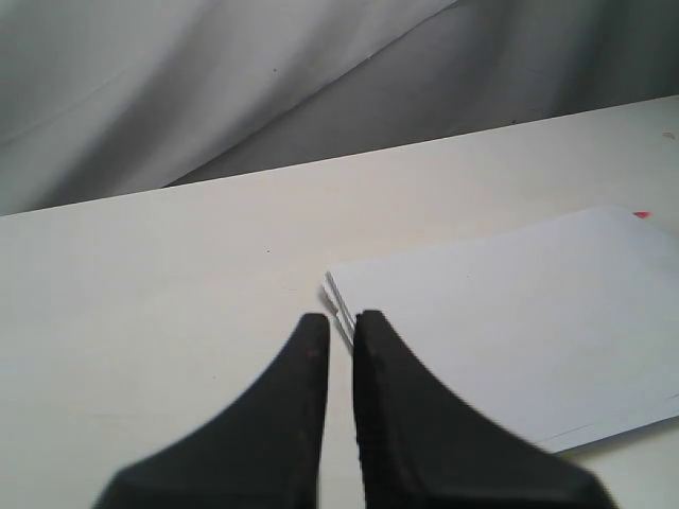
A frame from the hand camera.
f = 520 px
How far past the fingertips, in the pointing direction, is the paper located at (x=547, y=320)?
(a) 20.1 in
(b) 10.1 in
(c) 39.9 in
b
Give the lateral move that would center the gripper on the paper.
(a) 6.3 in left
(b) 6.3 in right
b
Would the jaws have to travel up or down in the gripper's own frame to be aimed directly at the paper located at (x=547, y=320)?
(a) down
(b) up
a
